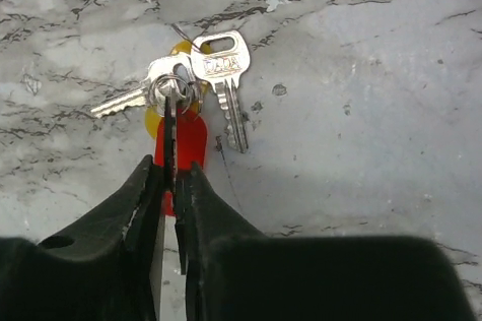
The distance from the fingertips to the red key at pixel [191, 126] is 2.9 cm.
